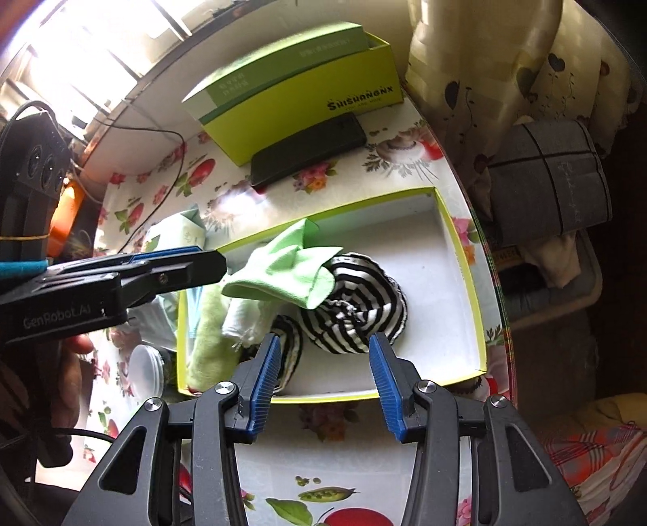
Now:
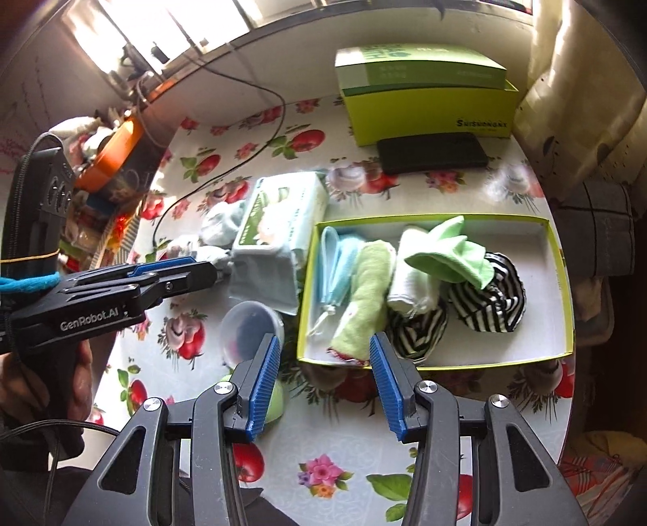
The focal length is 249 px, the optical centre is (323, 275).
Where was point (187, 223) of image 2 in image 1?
hidden
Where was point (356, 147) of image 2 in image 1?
[237, 168]
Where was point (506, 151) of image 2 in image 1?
[395, 118]
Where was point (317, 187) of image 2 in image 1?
[185, 226]
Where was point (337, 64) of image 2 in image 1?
[185, 98]
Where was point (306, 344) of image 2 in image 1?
[186, 377]
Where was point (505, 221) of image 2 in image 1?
[369, 206]
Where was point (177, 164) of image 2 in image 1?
[112, 218]
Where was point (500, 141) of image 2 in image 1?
[390, 109]
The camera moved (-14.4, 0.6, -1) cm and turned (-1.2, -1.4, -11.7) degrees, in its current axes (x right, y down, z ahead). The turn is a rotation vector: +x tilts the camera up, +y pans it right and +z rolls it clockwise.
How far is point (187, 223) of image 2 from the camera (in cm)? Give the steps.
Match in image 1: hidden, so can't triangulate
Depth ≈ 42.5 cm
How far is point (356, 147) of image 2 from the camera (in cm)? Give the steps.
Match in image 1: (237, 168)
Lens distortion: too large to triangulate
Depth ≈ 36.3 cm
